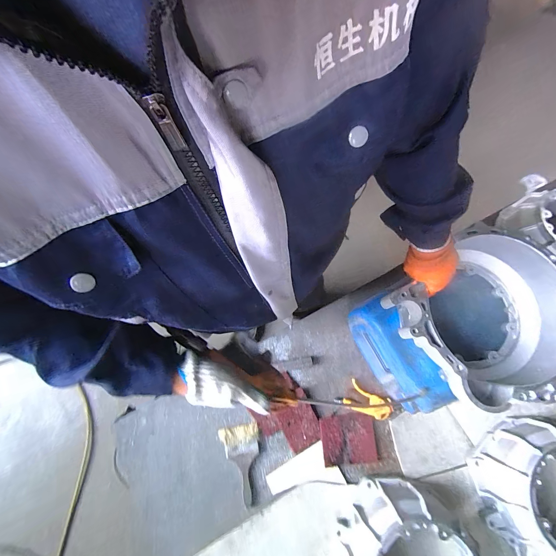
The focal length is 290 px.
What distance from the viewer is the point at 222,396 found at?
34.8cm

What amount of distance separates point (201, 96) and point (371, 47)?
4.18 inches

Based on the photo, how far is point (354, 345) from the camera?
34.92 inches

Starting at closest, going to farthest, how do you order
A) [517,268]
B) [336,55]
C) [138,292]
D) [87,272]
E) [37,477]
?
[336,55] < [87,272] < [138,292] < [517,268] < [37,477]

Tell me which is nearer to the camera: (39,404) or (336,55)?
(336,55)

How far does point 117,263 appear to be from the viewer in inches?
7.59

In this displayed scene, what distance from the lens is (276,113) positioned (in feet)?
0.565

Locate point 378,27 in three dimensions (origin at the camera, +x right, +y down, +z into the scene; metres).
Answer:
(0.056, -0.138, 0.157)

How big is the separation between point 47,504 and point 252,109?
6.169ft

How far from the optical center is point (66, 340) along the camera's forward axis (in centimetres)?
30.6

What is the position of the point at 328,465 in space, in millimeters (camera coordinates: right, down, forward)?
(139, 513, 780)

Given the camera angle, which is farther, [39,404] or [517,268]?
[39,404]

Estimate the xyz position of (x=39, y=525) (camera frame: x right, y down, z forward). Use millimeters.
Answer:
(-996, 1033, 1192)

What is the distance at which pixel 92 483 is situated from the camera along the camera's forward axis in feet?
4.089

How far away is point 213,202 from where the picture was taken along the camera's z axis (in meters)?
0.198

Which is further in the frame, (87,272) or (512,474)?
(512,474)

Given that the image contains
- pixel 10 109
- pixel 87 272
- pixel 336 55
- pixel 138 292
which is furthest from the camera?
pixel 138 292

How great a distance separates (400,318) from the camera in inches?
25.79

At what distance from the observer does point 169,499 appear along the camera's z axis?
789 mm

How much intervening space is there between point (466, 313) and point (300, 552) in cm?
75.7

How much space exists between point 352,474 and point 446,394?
0.397 metres

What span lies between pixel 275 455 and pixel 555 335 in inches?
28.81

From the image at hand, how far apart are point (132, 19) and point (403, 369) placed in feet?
2.282
